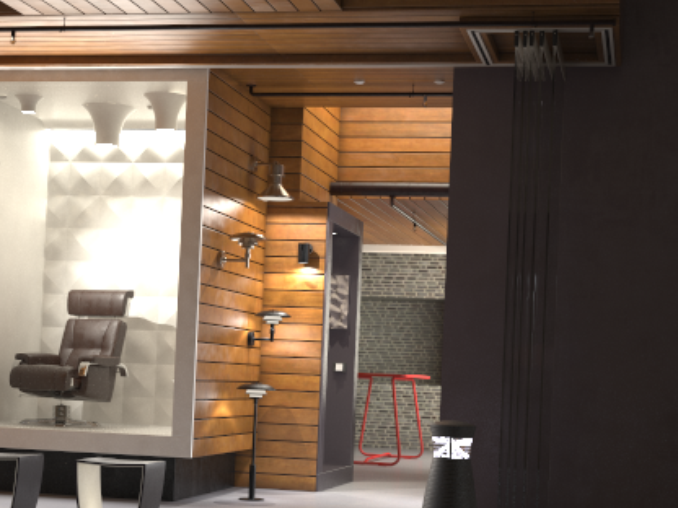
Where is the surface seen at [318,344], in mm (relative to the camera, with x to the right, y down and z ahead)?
(-162, 721, 11453)

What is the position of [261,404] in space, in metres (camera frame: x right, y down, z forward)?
(-0.62, 1.21, 11.51)

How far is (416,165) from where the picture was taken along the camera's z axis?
1286 cm

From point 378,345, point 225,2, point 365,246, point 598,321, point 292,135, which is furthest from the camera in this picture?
point 378,345

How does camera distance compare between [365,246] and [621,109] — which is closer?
[621,109]

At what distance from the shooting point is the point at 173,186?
38.6 feet

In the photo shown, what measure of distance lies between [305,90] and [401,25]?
2.48m

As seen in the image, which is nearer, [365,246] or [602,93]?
[602,93]

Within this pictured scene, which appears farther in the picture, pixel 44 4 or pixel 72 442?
pixel 72 442

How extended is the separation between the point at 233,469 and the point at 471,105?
12.0 ft

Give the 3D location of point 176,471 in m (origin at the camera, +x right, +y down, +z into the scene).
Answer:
(-1.14, 1.53, 10.05)

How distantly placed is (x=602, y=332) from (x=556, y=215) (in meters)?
0.92

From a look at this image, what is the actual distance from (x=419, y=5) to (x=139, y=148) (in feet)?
13.2

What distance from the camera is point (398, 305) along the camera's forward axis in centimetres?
2024

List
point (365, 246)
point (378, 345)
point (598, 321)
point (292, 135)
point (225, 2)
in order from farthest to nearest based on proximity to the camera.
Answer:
point (378, 345)
point (365, 246)
point (292, 135)
point (598, 321)
point (225, 2)

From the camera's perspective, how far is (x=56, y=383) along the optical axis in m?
10.6

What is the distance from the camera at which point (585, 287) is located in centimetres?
950

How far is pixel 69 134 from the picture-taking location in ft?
39.4

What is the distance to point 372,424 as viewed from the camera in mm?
19219

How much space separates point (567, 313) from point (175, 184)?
3739 mm

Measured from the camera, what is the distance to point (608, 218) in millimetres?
9514

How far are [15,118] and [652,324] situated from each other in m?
5.21

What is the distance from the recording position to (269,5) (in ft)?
27.9
